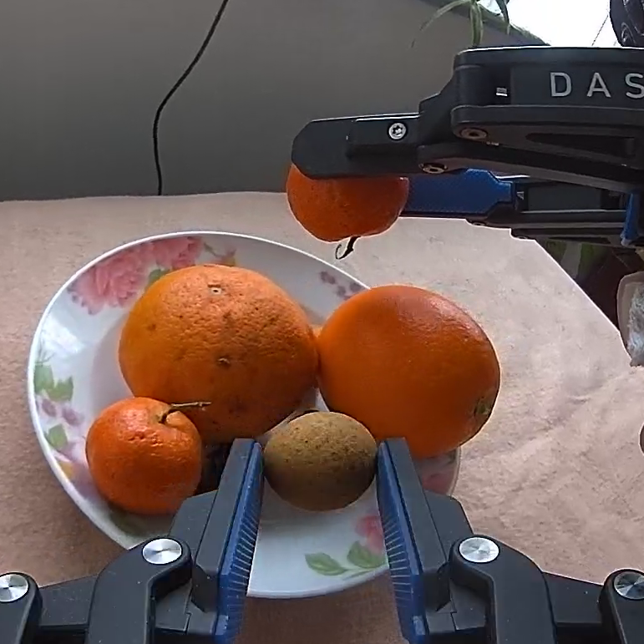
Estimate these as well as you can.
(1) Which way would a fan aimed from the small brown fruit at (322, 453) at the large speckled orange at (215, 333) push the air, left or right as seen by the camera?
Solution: Left
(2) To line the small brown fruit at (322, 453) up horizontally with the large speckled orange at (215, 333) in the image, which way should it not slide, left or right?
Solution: Right
